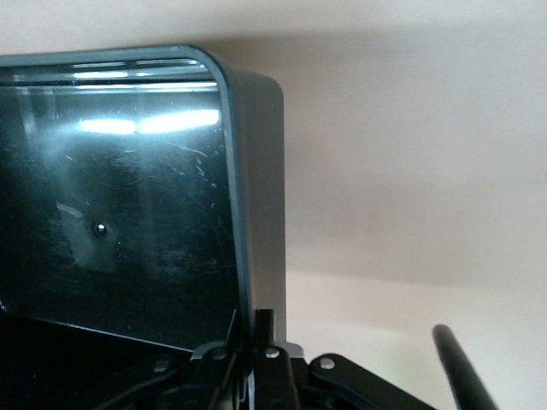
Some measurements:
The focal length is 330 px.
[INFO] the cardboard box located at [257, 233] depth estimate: Not found
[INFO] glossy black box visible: True
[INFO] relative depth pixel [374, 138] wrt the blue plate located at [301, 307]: Can't see any blue plate
